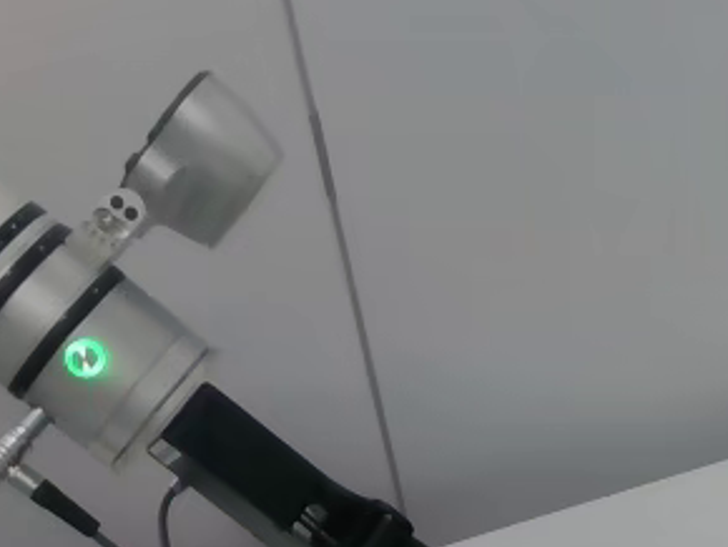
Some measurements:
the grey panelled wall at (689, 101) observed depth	826 millimetres
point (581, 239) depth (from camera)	831 millimetres
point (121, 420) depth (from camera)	525 millimetres
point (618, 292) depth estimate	842 millimetres
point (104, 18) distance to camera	755 millimetres
